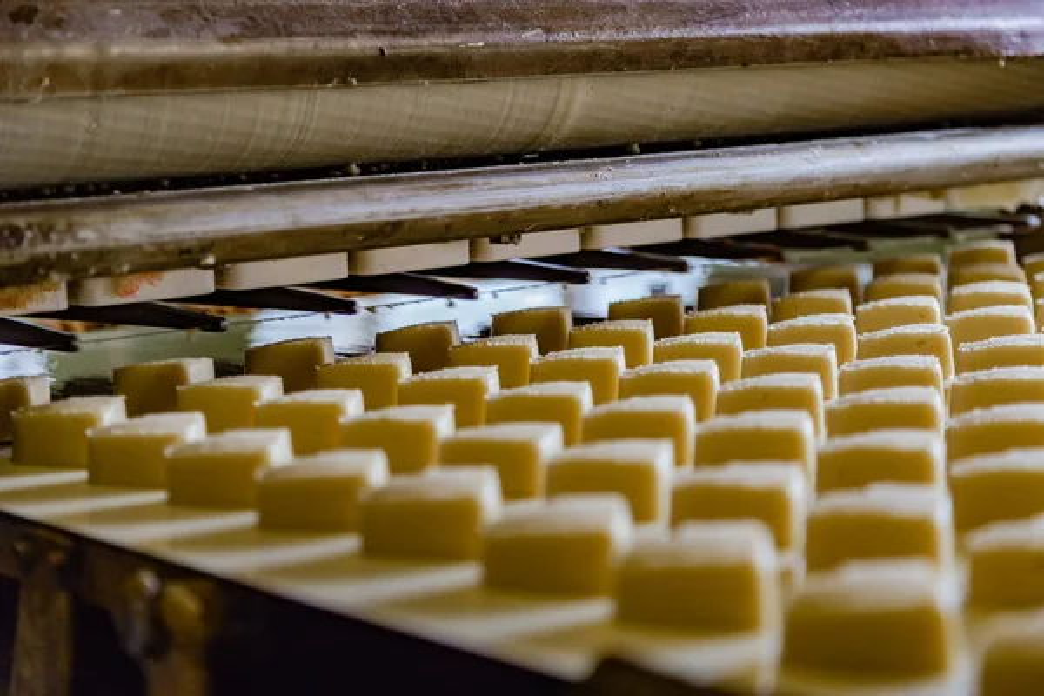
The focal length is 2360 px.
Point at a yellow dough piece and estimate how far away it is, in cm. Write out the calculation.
Position in the image: (872, 625)
Opposite edges: (783, 632), (959, 618)
Span in pixels = sqrt((959 - 783)^2 + (632 - 618)^2) = 177 px
Real span ≈ 4.2 cm
Distance from the camera = focal length * real span / span in pixels = 2360 * 4.2 / 177 = 56.0 cm
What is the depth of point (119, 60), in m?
0.738
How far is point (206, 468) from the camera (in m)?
0.717
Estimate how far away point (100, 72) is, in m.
0.736
